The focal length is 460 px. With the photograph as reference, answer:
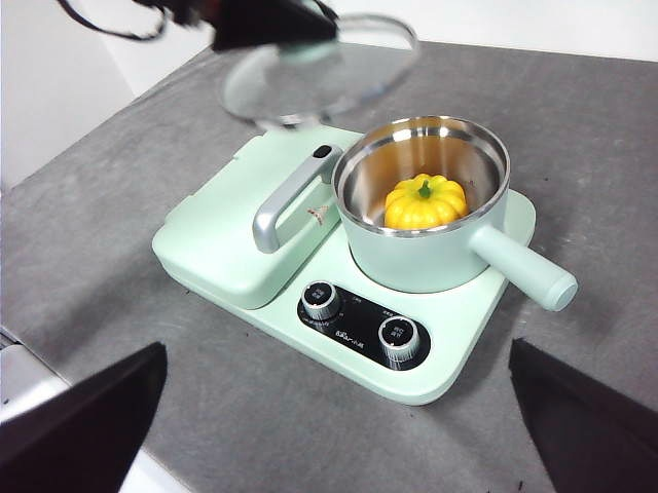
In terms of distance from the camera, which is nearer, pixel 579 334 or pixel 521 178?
pixel 579 334

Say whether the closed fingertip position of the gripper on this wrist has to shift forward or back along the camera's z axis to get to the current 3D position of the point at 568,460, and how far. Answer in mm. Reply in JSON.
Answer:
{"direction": "back", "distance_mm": 27}

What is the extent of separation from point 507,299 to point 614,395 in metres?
0.40

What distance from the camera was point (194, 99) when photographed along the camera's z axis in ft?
2.90

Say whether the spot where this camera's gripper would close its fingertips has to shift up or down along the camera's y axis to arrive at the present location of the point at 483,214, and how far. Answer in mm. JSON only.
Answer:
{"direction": "up", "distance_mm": 54}

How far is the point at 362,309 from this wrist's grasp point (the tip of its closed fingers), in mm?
306

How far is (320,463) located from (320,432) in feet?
0.09

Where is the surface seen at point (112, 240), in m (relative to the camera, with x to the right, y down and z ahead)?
(-0.317, -0.006, 0.658)

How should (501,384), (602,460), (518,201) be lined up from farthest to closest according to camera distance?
(518,201) > (501,384) > (602,460)

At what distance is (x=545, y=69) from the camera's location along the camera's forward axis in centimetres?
71.1

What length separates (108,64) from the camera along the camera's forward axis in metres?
1.37

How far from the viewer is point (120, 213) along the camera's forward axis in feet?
2.29

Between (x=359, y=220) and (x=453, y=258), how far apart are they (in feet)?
0.28

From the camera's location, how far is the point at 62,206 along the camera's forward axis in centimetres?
73.8

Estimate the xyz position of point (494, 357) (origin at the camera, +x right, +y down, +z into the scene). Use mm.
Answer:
(145, 105, 431)

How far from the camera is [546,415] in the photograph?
0.10 metres

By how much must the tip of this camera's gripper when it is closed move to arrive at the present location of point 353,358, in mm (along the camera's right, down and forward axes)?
(13, 69, 276)

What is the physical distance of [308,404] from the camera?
0.44 meters

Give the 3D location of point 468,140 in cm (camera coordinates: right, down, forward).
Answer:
(12.2, -9.8, 43.2)

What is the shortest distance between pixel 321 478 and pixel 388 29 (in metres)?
0.37

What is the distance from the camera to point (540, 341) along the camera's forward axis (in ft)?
1.42

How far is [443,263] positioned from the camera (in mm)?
395

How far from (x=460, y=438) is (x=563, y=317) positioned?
0.507 feet

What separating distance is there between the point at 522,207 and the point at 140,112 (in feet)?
2.42

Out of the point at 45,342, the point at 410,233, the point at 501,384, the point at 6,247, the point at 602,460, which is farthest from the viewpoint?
the point at 6,247

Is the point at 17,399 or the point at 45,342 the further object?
the point at 45,342

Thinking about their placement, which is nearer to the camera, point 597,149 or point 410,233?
point 410,233
